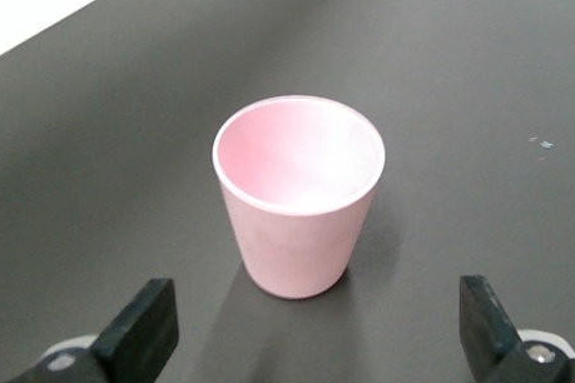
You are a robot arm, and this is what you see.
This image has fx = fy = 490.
L/R of the cup at pixel <298, 159> w.r.t. gripper: Left
the cup at pixel <298, 159> vert. offset from the gripper axis, wrist cam: Up by 3.7 cm
fingertip approach offset of the cup at pixel <298, 159>: 9.3 cm
